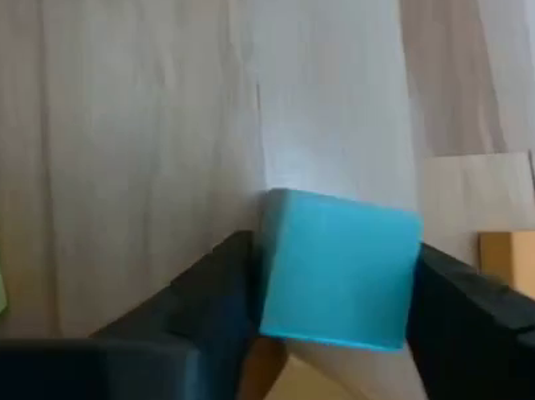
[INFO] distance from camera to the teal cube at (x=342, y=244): 8.6 centimetres.
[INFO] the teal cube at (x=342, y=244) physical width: 3.1 centimetres.
